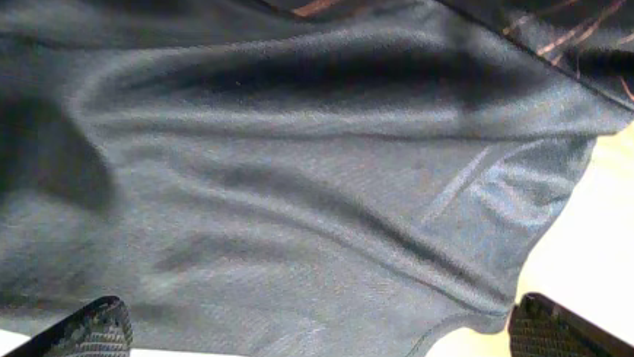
<question>what depth is the point at column 322, row 98 at
I need it in mm. Tell me briefly.</question>
<answer>Close to 111 millimetres.</answer>
<question>How far does the camera sit from the plain sleeve fabric located at column 287, row 194? I need it in mm. Tell me briefly.</question>
<answer>Roughly 127 millimetres from the viewpoint.</answer>
<question>How far into the scene is the point at column 357, row 142, counting from the camera? I need it in mm. Tell me briefly.</question>
<answer>It's 125 millimetres away.</answer>
<question>What's the distance from my viewpoint to the point at column 137, row 344? I need it in mm. Tell me briefly.</question>
<answer>Looks like 144 millimetres.</answer>
<question>I need to know which is nearer the camera, the point at column 140, row 300 or the point at column 159, row 124. Tell me briefly.</question>
<answer>The closer one is the point at column 159, row 124.</answer>
<question>Guess how far the point at column 445, row 325 is from the lens. I need it in mm. Tell me briefly.</question>
<answer>The camera is 233 millimetres from the point at column 445, row 325.</answer>
